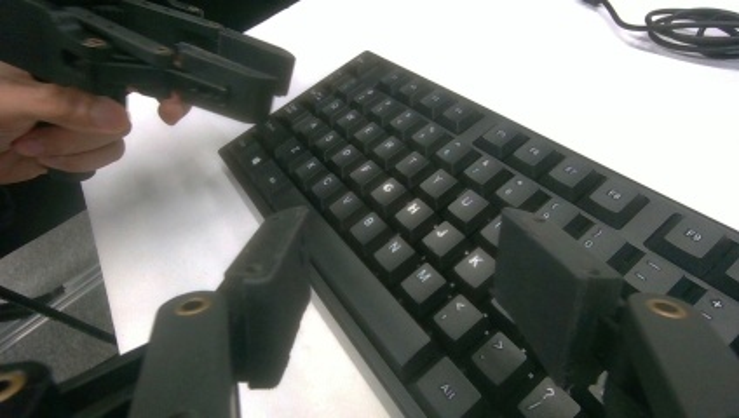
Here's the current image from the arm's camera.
### How wide do my fingers need to spread to hold the space bar?
A) 30 mm B) 17 mm
B

### Where along the depth axis is the black keyboard, counting from the camera?
A) 813 mm B) 97 mm C) 197 mm D) 401 mm
C

